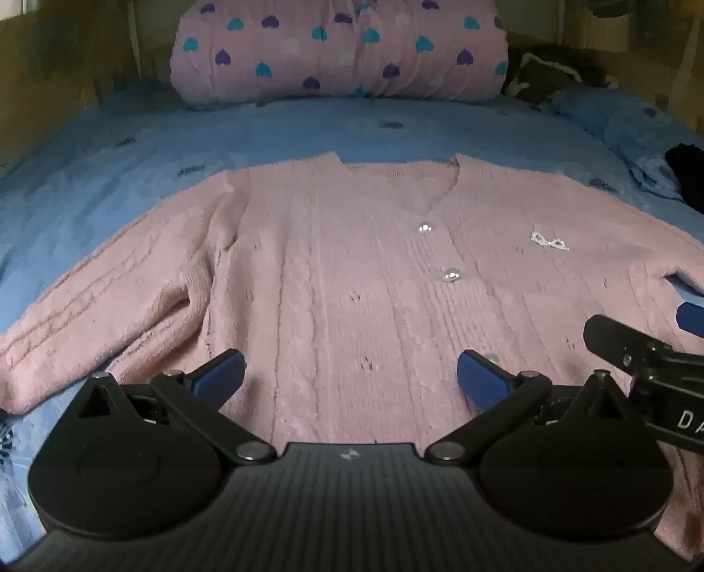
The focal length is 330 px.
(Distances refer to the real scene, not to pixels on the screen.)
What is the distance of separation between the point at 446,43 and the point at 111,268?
772 millimetres

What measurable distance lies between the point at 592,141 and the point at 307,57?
27.09 inches

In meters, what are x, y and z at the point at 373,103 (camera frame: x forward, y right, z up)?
(0.695, 0.049, 0.406)

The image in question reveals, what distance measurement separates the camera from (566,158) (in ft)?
1.499

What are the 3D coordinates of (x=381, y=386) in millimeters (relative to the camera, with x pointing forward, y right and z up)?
(161, 15, -55)

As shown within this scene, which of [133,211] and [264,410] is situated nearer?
[264,410]

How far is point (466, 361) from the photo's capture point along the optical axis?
0.137 m

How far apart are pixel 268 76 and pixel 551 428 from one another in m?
0.822

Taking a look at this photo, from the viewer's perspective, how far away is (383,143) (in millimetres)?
464

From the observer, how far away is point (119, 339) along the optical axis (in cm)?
17.2

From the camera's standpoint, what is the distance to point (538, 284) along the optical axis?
21.2 cm

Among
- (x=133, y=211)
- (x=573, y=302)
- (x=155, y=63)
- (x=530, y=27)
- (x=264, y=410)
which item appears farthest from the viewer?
(x=155, y=63)

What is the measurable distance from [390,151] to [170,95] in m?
1.117

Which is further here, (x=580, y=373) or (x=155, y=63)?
(x=155, y=63)

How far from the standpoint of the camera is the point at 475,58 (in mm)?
614

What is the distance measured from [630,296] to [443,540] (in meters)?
0.269

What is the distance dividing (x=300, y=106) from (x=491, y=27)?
0.510 meters

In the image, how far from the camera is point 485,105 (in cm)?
74.7

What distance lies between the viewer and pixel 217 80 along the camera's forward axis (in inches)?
25.79

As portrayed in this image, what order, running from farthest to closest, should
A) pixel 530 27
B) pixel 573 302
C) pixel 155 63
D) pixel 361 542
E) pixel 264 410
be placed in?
pixel 155 63 → pixel 530 27 → pixel 573 302 → pixel 264 410 → pixel 361 542

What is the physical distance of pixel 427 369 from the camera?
0.167 metres

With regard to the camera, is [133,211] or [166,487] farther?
[133,211]

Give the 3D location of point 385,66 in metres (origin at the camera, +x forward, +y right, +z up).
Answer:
(0.644, 0.076, 0.483)
